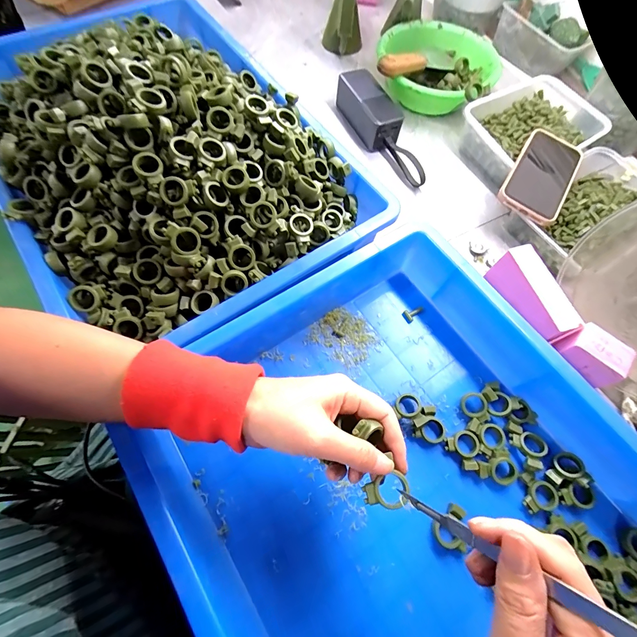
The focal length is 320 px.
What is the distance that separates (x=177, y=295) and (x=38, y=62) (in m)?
0.34

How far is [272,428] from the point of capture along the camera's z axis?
21.2 centimetres

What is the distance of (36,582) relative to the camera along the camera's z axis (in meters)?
0.25

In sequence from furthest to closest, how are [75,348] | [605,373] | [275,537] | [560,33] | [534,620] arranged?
[560,33]
[605,373]
[275,537]
[75,348]
[534,620]

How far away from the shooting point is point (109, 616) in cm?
26.4

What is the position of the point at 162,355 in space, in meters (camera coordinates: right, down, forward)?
(-0.115, 0.028, 0.233)

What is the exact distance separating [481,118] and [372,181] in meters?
0.29

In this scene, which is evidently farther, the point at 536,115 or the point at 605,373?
the point at 536,115

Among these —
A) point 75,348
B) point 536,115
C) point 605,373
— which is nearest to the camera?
point 75,348

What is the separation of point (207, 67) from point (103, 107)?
13.5 centimetres

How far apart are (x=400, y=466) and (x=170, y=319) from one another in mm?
259

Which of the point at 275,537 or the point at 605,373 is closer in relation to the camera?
the point at 275,537

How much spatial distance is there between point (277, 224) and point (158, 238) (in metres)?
0.12

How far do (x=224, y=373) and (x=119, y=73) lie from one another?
36.8 cm

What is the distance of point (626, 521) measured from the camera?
310mm

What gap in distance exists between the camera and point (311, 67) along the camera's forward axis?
1.996 ft

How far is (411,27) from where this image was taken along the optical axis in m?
0.56

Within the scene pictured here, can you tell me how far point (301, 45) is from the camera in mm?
619

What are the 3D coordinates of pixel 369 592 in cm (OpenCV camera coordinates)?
(4.5, 24.2, 27.8)

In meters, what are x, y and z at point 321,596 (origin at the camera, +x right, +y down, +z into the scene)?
(0.003, 0.244, 0.275)

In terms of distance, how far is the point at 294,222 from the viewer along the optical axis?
0.34 meters

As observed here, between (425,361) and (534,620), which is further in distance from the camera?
(425,361)

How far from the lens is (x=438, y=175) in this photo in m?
0.51
